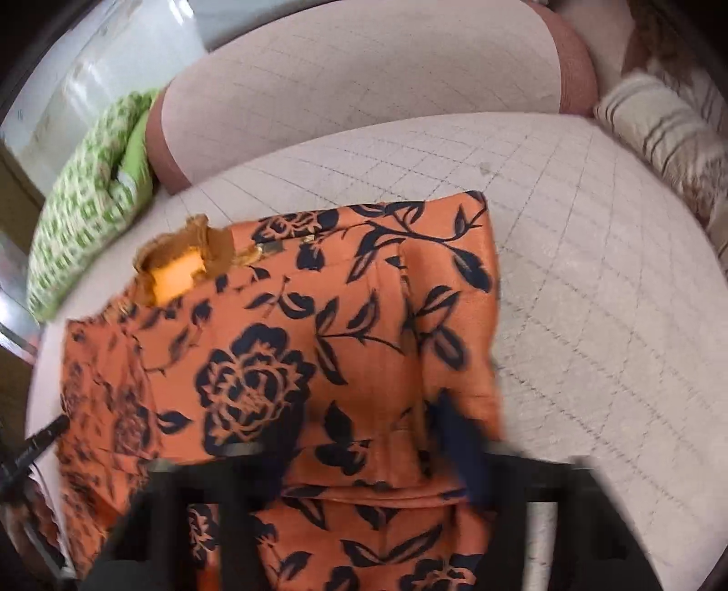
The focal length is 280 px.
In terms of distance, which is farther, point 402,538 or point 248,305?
point 248,305

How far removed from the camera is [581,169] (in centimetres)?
17.0

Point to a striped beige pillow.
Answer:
(664, 137)

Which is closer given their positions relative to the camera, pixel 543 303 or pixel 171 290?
pixel 543 303

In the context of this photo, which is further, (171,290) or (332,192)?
(332,192)

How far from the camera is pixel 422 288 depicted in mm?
129

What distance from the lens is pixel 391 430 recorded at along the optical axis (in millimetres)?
103

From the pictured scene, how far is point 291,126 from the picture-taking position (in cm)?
28.6

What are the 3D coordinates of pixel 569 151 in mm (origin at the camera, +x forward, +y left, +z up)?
(186, -199, 165)

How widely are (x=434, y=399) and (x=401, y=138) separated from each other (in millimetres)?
259

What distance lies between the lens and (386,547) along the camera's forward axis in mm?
87

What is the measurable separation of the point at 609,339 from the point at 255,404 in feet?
0.62

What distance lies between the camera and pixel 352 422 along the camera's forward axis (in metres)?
0.11

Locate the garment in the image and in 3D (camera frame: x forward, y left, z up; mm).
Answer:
(319, 346), at (128, 22, -12)

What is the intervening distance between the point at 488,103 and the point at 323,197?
0.24 meters

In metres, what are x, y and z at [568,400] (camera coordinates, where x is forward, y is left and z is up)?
(0.102, -0.093, -0.037)

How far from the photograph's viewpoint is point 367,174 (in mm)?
221

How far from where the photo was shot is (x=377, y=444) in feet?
0.34

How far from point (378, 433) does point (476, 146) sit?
0.827 ft
